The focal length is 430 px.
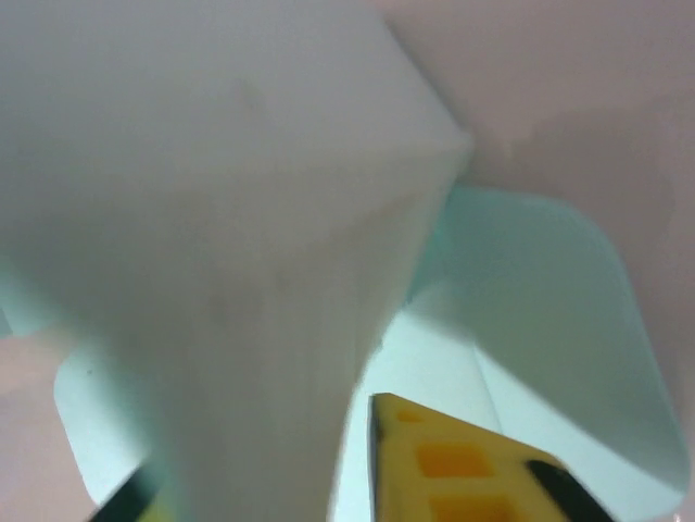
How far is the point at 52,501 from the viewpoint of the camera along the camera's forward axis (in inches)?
8.91

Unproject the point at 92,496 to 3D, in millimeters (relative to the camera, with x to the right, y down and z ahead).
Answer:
(-125, 116, 209)

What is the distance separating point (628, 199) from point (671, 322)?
2.8 centimetres

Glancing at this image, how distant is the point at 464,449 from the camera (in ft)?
0.228

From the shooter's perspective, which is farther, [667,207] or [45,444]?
[45,444]

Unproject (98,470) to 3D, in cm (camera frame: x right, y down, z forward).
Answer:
(-11.8, 10.0, 20.2)

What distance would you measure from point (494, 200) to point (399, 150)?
2.7 centimetres

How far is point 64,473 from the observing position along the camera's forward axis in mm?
216

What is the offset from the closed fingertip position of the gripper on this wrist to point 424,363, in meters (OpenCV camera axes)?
(0.021, -0.005, 0.026)

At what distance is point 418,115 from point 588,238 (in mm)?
49

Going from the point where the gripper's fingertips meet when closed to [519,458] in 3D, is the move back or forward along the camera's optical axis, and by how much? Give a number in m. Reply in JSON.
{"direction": "back", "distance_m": 0.030}

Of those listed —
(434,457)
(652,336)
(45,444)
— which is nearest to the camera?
(434,457)

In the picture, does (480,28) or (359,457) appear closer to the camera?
(480,28)

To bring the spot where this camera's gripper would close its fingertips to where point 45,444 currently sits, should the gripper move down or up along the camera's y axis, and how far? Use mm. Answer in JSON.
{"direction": "down", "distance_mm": 61}

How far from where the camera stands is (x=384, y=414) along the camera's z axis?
0.257 feet

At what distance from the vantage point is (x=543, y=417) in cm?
10.7

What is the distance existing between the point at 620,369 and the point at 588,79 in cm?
6.4

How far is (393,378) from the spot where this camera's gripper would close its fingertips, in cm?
3.4

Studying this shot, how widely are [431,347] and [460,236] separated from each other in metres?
0.032

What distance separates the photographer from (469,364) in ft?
0.374

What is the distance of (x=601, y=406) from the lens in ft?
0.329

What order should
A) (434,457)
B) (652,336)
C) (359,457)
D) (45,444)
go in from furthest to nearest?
1. (45,444)
2. (359,457)
3. (652,336)
4. (434,457)

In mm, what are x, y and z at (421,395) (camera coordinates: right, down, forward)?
(22, 38, 122)

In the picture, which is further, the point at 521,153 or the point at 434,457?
the point at 521,153

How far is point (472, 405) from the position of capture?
0.380 ft

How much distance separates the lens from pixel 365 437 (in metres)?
0.135
